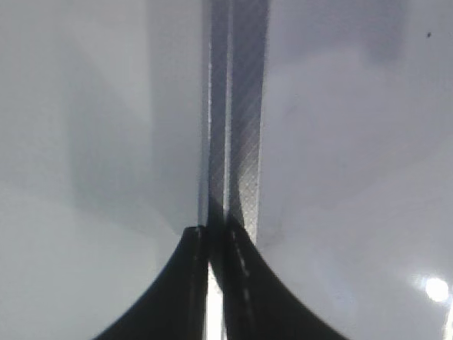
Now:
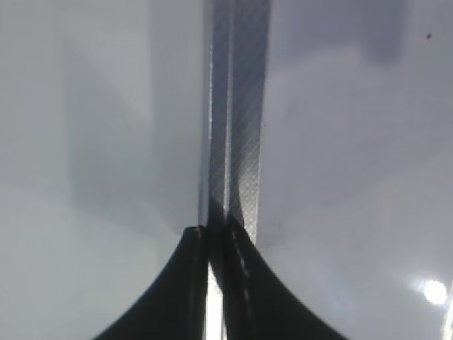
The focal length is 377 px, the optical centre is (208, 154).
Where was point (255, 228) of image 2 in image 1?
[255, 227]
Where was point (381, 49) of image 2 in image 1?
[381, 49]
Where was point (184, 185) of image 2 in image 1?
[183, 184]
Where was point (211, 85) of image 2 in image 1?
[209, 85]
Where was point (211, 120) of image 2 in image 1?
[210, 120]
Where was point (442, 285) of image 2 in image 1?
[444, 282]
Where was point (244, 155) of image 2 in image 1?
[243, 156]
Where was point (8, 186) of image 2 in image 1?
[9, 186]
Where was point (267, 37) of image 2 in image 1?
[266, 37]
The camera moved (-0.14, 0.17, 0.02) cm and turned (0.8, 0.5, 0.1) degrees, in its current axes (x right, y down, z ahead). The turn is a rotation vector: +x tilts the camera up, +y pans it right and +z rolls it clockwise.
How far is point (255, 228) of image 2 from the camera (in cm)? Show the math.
Match in image 1: (255, 227)
Lens distortion: small
Without the rotation = (255, 227) rotated by (-0.8, -0.5, -0.1) degrees = (252, 232)
Disparity in y = 232 - 228 = 4 px, too small to triangulate
Depth by eye ≈ 12.8 cm
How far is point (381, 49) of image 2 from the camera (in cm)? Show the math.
Match in image 1: (381, 49)
Lens distortion: small
Without the rotation = (381, 49) rotated by (-0.8, -0.5, -0.1) degrees = (376, 55)
Disparity in y = 55 - 49 = 6 px, too small to triangulate
Depth by eye ≈ 12.4 cm
